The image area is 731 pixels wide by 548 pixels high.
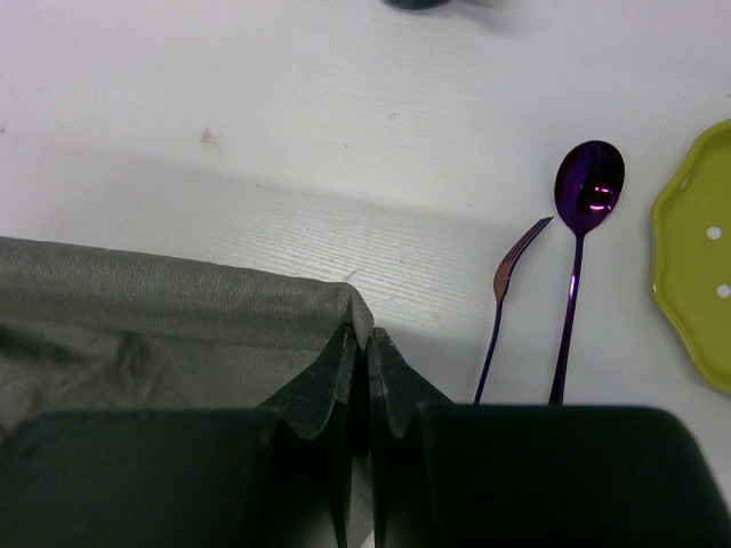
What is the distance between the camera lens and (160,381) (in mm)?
247

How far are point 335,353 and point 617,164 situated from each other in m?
0.235

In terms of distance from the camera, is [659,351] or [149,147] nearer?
[659,351]

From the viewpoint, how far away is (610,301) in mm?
276

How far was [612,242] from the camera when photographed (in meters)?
0.280

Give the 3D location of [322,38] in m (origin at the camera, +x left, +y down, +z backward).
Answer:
(0.029, -0.174, -0.331)

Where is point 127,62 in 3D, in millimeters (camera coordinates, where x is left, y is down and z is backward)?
(187, -168, -356)

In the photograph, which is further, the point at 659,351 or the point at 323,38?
the point at 323,38

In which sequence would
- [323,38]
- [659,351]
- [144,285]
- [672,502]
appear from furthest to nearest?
[323,38], [659,351], [144,285], [672,502]

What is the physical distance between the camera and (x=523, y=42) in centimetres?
30.5

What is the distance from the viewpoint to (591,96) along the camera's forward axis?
0.293 m

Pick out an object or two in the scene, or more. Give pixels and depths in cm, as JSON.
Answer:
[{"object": "purple fork", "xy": [503, 279], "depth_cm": 28.4}]

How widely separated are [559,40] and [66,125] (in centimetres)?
37.8

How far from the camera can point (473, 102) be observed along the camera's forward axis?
1.006 ft

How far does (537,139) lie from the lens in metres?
0.296

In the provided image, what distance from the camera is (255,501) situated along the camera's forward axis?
0.031 meters

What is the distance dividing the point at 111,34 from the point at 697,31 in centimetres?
42.9

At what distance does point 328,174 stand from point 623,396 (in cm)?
23.7
